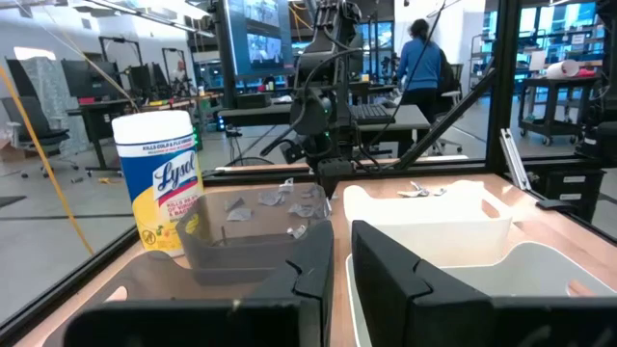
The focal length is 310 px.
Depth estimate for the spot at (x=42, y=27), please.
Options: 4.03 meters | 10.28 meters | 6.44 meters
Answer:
4.03 meters
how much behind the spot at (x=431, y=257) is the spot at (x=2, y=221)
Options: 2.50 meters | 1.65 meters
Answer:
2.50 meters
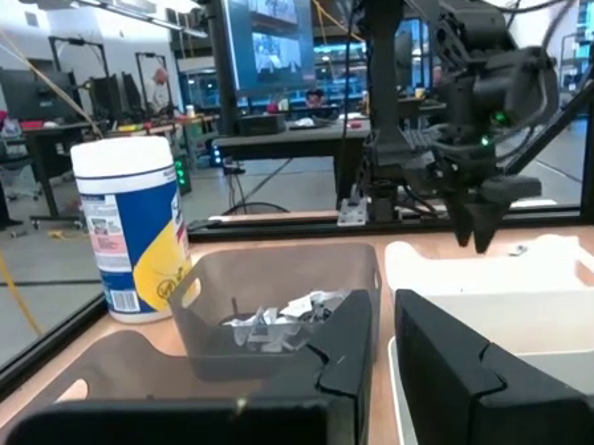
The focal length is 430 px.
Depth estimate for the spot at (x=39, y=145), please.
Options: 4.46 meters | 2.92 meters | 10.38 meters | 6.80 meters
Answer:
4.46 meters
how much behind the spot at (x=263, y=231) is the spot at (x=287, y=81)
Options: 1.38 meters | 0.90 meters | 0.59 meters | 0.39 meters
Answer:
0.59 meters
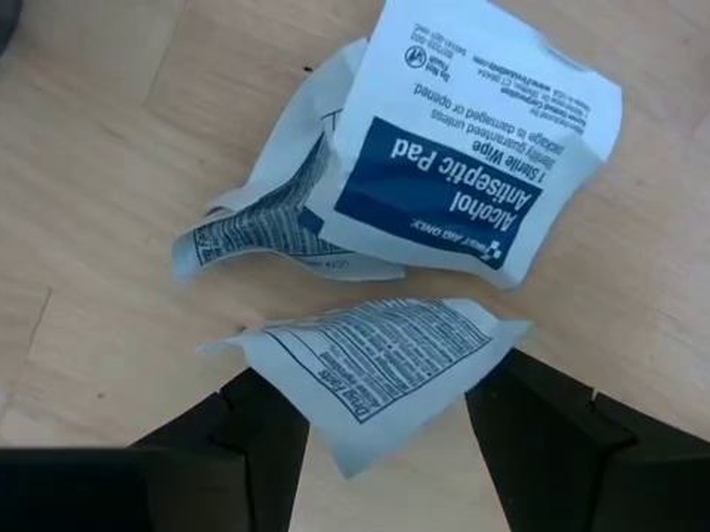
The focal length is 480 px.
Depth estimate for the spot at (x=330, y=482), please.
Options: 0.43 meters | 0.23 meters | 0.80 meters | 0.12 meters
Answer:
0.12 meters
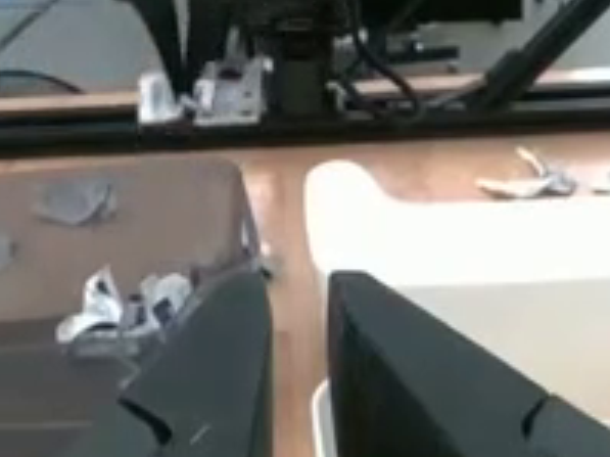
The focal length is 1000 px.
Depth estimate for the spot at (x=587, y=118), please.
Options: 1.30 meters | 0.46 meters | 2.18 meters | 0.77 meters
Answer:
0.77 meters
